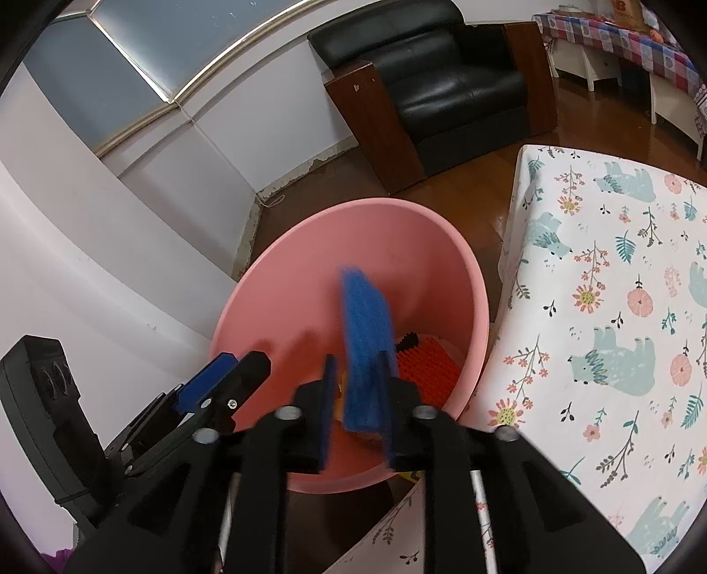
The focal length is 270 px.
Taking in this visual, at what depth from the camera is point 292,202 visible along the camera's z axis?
5.016 feet

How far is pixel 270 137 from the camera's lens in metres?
1.46

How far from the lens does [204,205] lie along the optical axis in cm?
121.7

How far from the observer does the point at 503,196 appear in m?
0.82

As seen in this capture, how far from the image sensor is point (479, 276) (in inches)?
5.30

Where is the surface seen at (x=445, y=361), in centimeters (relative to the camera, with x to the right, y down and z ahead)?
(9.0, 7.0, 25.4)

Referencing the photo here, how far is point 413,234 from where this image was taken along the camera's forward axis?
8.27 inches

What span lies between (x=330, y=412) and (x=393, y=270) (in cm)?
20.6

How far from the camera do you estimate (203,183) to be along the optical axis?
1247 mm

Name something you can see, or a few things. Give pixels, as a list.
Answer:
- blue foam net (365, 336)
- floral tablecloth (619, 309)

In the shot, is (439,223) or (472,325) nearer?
(472,325)

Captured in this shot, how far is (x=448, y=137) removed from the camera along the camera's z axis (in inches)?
34.31

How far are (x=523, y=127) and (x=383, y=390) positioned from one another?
1235 mm

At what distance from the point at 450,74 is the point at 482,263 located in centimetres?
80.9

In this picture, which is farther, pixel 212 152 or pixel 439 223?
pixel 212 152

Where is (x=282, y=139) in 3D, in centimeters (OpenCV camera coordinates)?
(-45.5, -95.4, 148.2)

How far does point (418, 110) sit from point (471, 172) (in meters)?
0.34

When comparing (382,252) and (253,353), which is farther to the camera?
(382,252)
